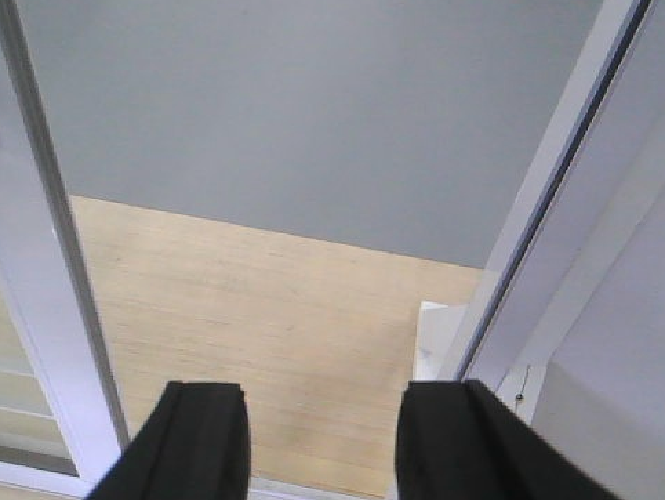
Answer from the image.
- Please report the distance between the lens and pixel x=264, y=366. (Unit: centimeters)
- Roughly 122.9 cm from the viewpoint.
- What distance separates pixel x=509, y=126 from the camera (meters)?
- Estimated at 1.788 m.
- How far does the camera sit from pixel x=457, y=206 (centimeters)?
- It's roughly 157.5 cm from the lens.
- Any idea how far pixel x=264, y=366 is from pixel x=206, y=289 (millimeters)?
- Around 207 mm, point to point.
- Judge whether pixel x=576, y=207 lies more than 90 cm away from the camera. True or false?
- false
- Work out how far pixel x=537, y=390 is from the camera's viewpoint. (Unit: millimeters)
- Pixel x=537, y=390 sits about 627 mm away.
